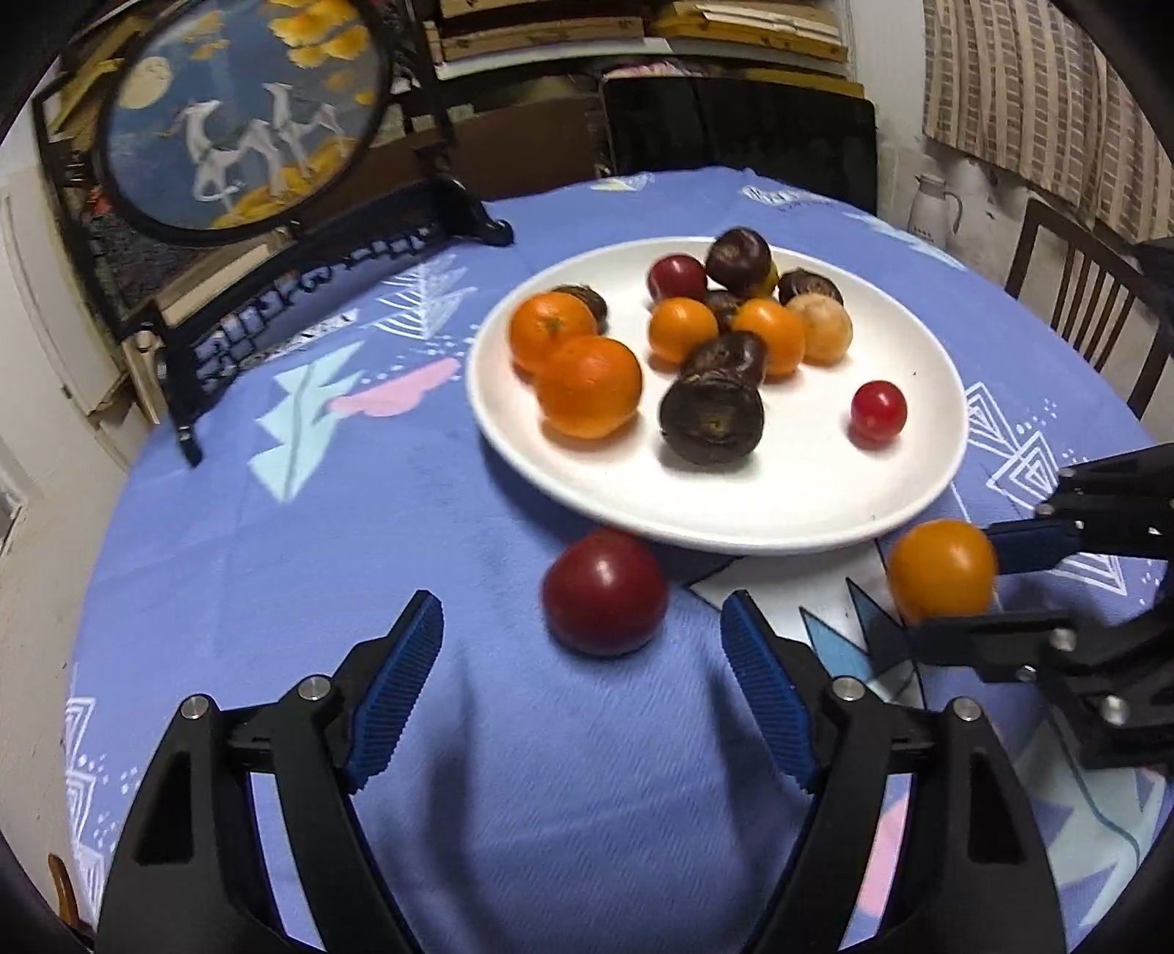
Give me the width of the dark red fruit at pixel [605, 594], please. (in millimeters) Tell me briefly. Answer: The dark red fruit at pixel [605, 594] is approximately 38 millimeters in width.
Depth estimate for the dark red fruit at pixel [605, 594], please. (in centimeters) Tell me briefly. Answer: The dark red fruit at pixel [605, 594] lies at roughly 12.7 centimeters from the camera.
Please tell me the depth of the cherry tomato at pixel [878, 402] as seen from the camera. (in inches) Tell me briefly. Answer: The cherry tomato at pixel [878, 402] appears at a camera distance of 6.4 inches.
